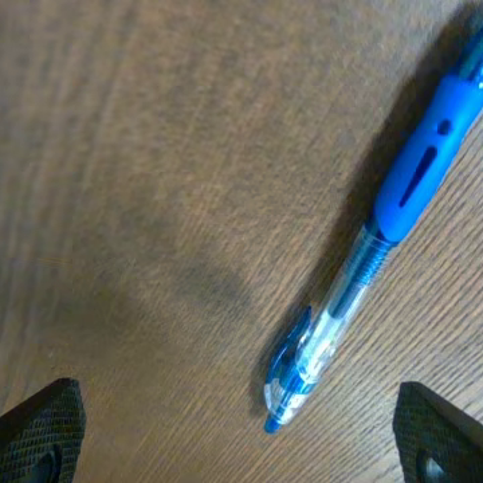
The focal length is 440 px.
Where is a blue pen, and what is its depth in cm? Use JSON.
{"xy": [307, 348], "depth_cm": 13.7}
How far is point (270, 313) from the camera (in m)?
0.142
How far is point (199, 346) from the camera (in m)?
0.152
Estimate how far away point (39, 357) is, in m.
0.161
